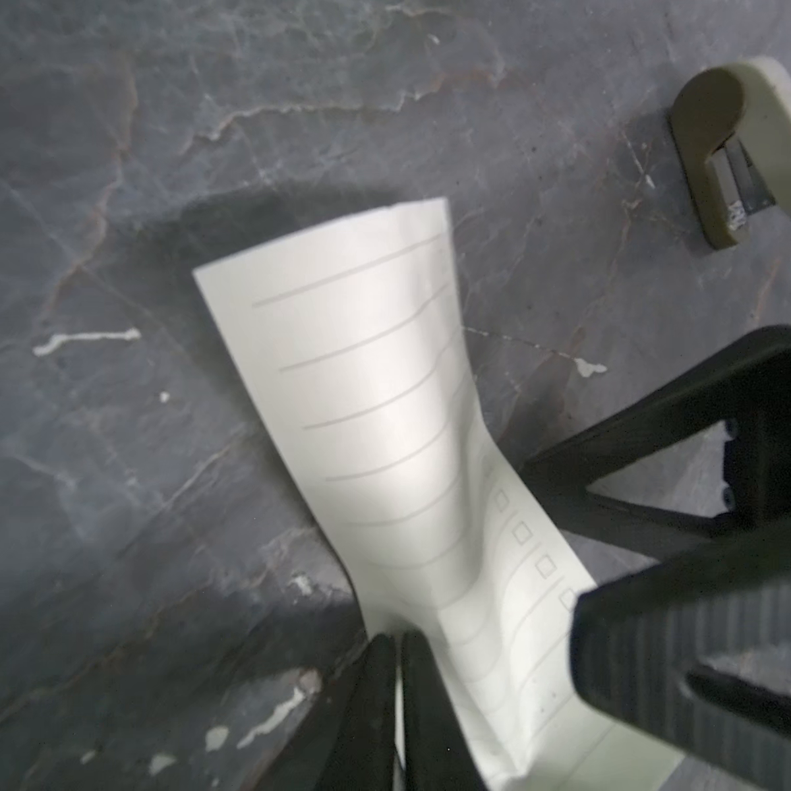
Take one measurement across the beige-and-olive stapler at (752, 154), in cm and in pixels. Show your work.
Actual size ≈ 5.6 cm
Opposite edges: (713, 67), (776, 206)
Size in pixels = sqrt((776 - 713)^2 + (206 - 67)^2) = 153 px
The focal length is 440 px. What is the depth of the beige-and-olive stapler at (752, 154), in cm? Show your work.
Distance = focal length * actual size / size in pixels = 440 * 5.6 / 153 = 16.1 cm
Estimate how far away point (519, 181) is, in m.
0.135
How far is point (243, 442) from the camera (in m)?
0.087
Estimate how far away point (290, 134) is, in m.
0.098
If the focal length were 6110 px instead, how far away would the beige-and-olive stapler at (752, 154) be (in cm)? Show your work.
Distance = focal length * actual size / size in pixels = 6110 * 5.6 / 153 = 223.6 cm
